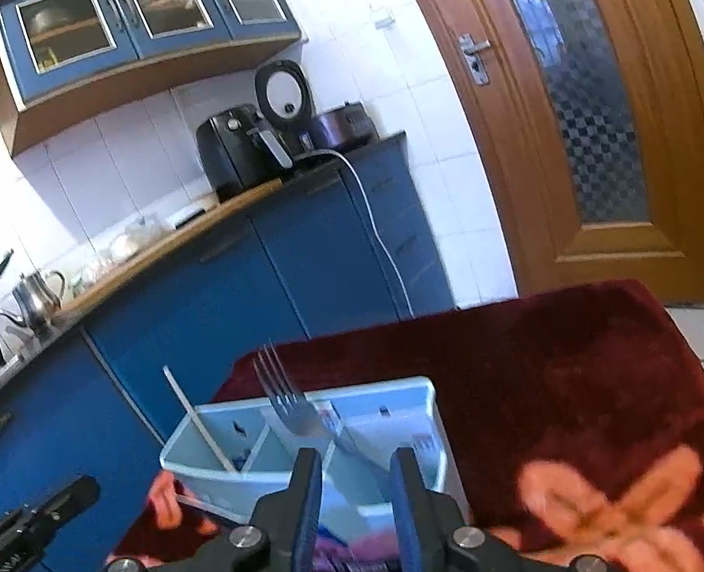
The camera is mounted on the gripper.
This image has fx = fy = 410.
Prompt: Let me check the distance from pixel (92,343) to pixel (573,462).
A. 76.4 cm B. 110.9 cm C. 52.7 cm D. 36.3 cm
Response: A.

Prompt: What's the spatial distance between pixel (464,473) and pixel (231,286)?
A. 30.8 cm B. 47.5 cm C. 73.2 cm D. 113.0 cm
Response: C.

Prompt: is pixel (464,473) further away than 20 cm from cam
A. Yes B. No
Response: A.

Prompt: Tell me the distance from the viewpoint to pixel (547,461).
A. 25.3 cm B. 5.8 cm C. 12.1 cm D. 2.8 cm
Response: A.

Prompt: Between pixel (573,462) and pixel (23,353), which is nearer the lens?
A. pixel (573,462) B. pixel (23,353)
Response: A.

Prompt: When you look at this picture and think about how far things are from the camera, which would you say is nearer, pixel (389,43) or pixel (231,286)?
A. pixel (389,43) B. pixel (231,286)
Response: B.

Prompt: Tell me how far into the scene pixel (92,343) sits, measured from the camera.
A. 139.3 cm B. 65.0 cm C. 640.9 cm D. 298.8 cm
Response: B.

